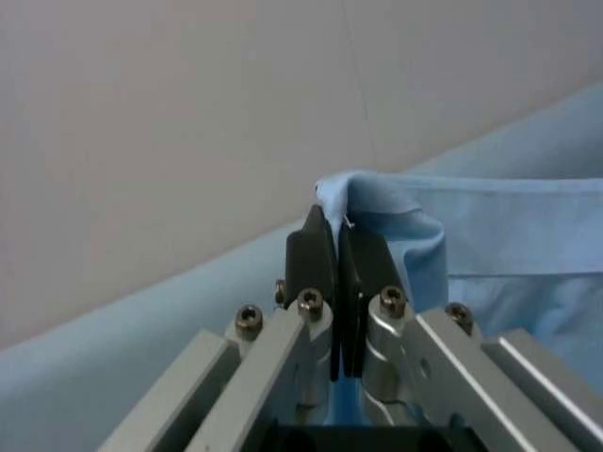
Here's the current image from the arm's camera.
Does the surface at (x=459, y=133) appear closer to the camera than the surface at (x=568, y=143) in this picture?
No.
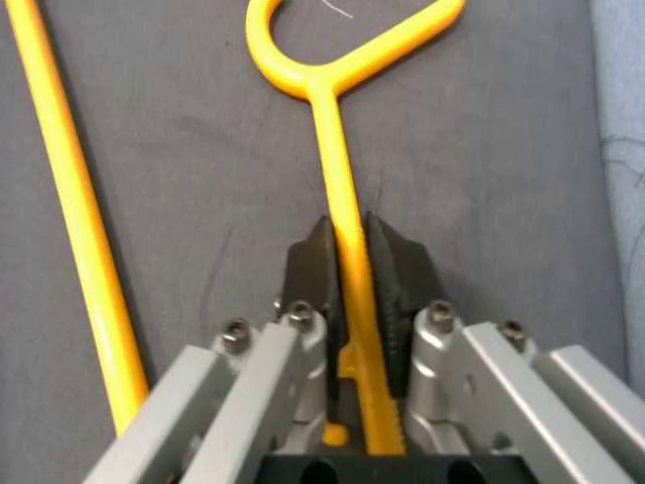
Does the surface at (x=433, y=436) appear closer to the camera than the surface at (x=448, y=112) in this picture?
Yes.
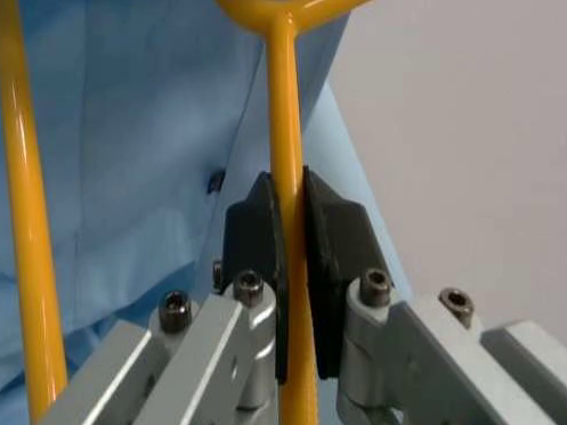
Does the surface at (x=422, y=414) appear closer to the camera than the surface at (x=307, y=227) in this picture?
Yes.
